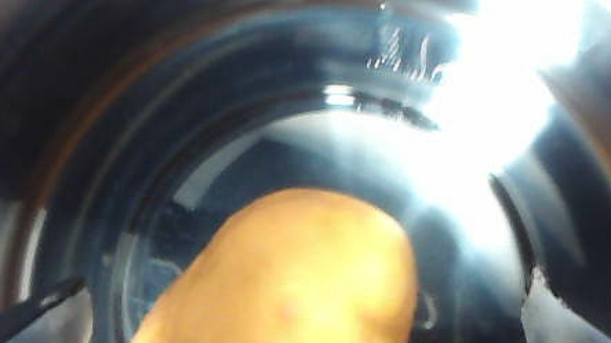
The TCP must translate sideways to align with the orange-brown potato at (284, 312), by 0.5 cm left.
